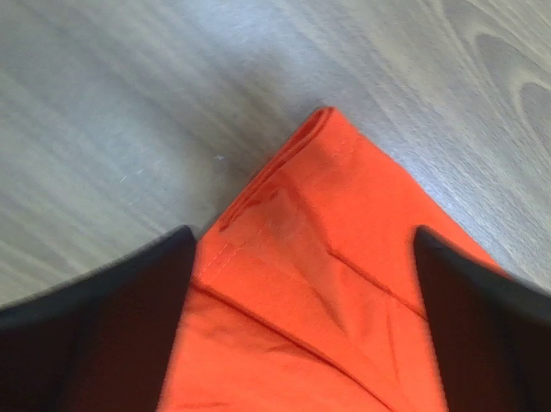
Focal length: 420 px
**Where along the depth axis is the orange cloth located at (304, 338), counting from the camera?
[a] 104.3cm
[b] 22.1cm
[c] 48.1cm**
b

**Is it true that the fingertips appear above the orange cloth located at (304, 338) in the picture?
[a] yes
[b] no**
a

